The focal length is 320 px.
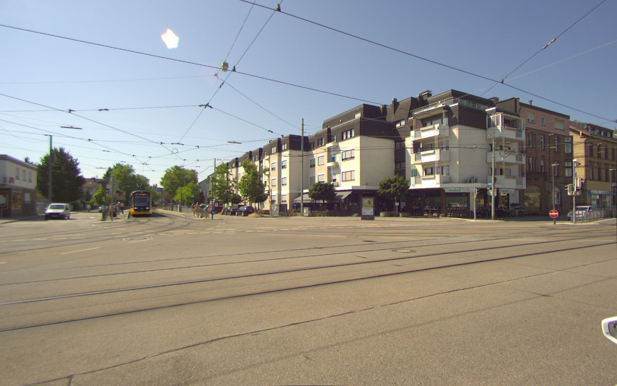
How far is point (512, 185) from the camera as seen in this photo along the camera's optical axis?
1556 inches

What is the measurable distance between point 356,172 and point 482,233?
2654 cm

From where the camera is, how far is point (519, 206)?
40.5m

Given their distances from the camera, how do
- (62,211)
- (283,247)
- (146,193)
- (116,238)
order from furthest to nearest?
(146,193), (62,211), (116,238), (283,247)

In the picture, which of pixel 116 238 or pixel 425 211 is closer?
pixel 116 238

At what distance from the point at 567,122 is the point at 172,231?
2486 inches

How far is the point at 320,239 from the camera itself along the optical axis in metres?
13.0

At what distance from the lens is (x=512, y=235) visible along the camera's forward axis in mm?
14372

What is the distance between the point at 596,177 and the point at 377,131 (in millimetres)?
41848

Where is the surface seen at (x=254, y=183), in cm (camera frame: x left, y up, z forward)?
(766, 156, 4308)

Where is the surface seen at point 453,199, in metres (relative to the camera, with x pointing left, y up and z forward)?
(-16.68, -0.50, 36.97)

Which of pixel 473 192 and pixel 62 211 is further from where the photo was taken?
pixel 62 211

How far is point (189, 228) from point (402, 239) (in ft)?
40.8

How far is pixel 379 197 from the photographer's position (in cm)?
4301

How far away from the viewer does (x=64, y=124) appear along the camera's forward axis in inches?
1144

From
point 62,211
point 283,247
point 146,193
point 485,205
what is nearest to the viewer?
point 283,247

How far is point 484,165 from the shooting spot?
125 feet

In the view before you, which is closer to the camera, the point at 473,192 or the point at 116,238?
the point at 116,238

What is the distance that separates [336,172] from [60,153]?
72357mm

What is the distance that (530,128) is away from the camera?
143 feet

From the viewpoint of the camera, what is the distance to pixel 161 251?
9697 millimetres

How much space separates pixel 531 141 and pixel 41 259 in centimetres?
5244

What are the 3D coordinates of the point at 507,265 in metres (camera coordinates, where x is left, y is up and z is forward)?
(-4.74, -1.62, 7.63)
